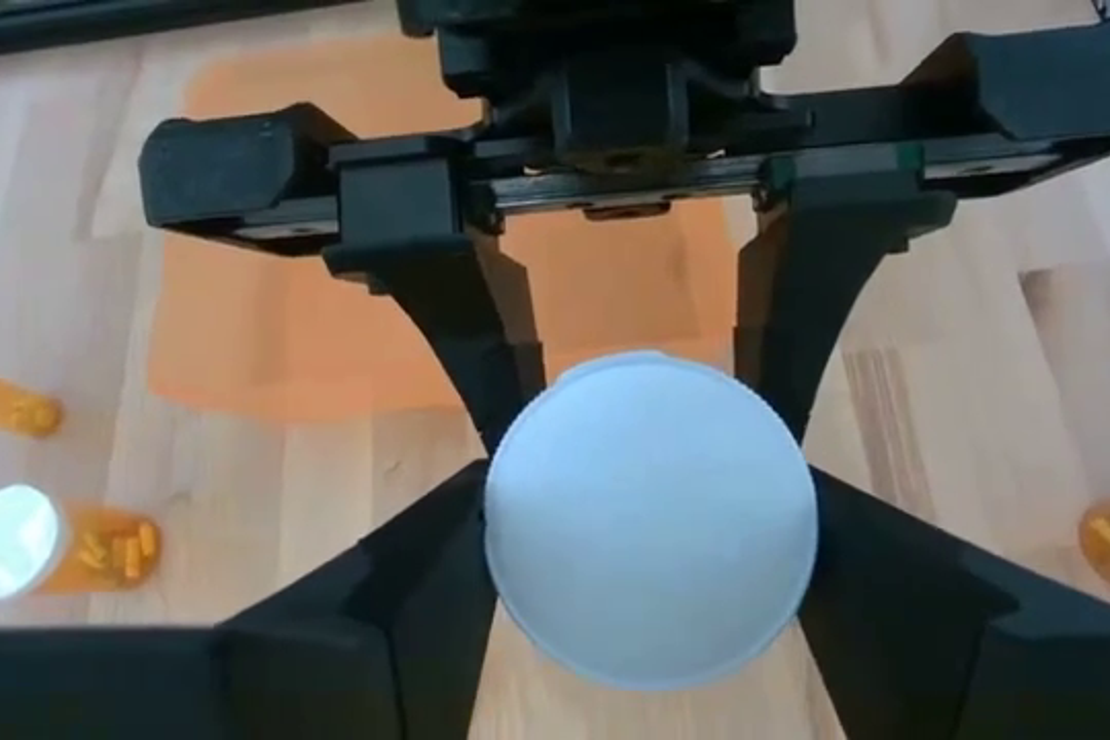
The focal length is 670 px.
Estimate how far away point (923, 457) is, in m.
0.30
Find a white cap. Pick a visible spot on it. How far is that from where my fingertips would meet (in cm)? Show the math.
Where the fingertips would meet: pixel (643, 493), depth ≈ 11.0 cm
White cap: pixel (650, 502), depth ≈ 8.9 cm
Forward = object depth − fingertip depth = 8.9 − 11.0 = -2.1 cm
Right of the fingertips ≈ -0.1 cm
Down from the fingertips ≈ -0.2 cm
Straight-line distance = √(forward² + right² + down²) = √((-2.1)² + (-0.1)² + (-0.2)²) = 2.1 cm
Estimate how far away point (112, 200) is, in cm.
39.3
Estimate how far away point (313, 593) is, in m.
0.07
